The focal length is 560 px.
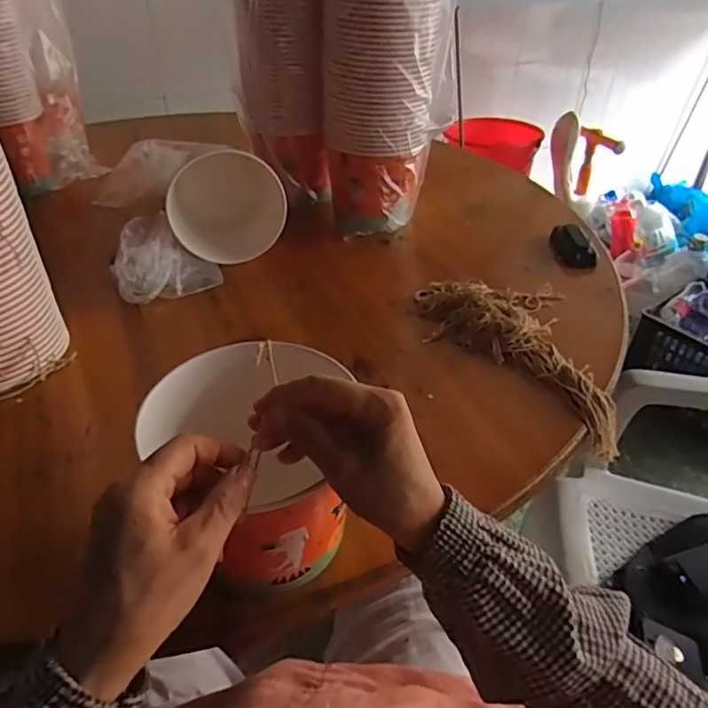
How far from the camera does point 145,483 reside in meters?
0.27

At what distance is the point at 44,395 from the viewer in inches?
24.00

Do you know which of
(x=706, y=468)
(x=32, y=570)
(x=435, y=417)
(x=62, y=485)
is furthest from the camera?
(x=706, y=468)

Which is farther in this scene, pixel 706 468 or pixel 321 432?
pixel 706 468

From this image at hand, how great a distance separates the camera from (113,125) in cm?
134.9

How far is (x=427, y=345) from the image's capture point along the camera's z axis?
2.218ft

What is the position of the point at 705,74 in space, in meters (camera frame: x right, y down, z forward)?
(1.435, -1.139, 2.276)

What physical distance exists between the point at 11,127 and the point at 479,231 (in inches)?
31.99

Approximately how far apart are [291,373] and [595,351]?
0.44 metres

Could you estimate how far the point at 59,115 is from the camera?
1.00 m

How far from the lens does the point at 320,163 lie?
37.39 inches

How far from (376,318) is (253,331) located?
6.25 inches

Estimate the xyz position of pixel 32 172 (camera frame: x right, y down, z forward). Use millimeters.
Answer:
(-585, -330, 1015)

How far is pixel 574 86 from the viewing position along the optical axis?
214.6 cm

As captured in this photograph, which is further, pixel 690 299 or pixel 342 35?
pixel 690 299

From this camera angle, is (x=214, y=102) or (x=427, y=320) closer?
(x=427, y=320)

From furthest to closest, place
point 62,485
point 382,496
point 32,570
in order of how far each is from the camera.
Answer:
point 62,485
point 32,570
point 382,496

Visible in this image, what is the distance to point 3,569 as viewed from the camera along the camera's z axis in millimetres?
468

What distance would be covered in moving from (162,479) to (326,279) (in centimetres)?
55.2

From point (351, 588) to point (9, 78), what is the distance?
37.65 inches

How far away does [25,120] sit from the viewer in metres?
0.96

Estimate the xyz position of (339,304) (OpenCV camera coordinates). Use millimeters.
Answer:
(-20, -66, 750)

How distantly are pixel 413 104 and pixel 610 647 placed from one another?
2.323 feet
